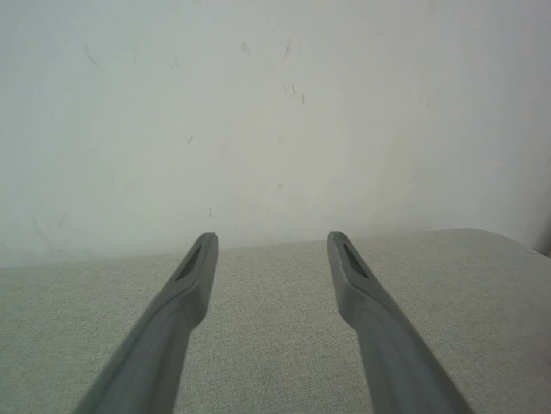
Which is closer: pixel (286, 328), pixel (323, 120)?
Pixel (286, 328) is closest.
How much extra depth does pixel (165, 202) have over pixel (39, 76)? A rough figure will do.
About 12 centimeters further away.
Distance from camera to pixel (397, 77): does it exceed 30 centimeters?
yes
